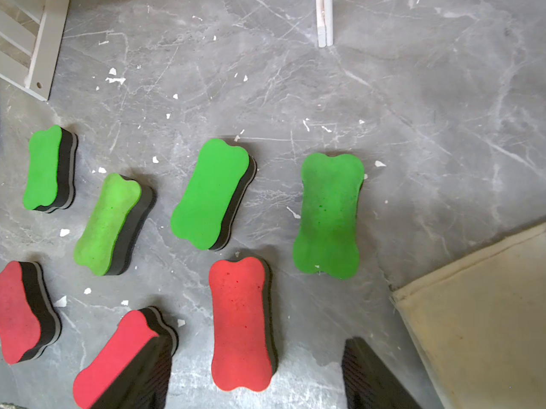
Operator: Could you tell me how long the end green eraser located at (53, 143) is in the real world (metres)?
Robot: approx. 0.074 metres
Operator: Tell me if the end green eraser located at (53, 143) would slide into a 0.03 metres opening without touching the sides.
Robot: no
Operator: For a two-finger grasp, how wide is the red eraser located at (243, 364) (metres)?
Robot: approx. 0.035 metres
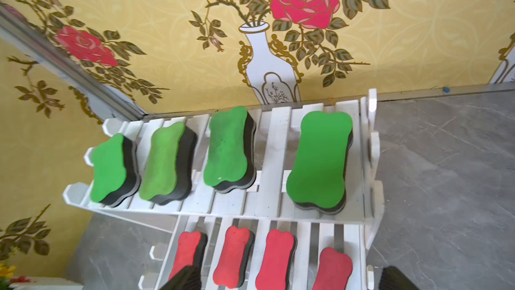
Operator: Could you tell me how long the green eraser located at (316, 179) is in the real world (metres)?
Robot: approx. 0.070 metres
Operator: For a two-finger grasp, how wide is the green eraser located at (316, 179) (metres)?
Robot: approx. 0.035 metres
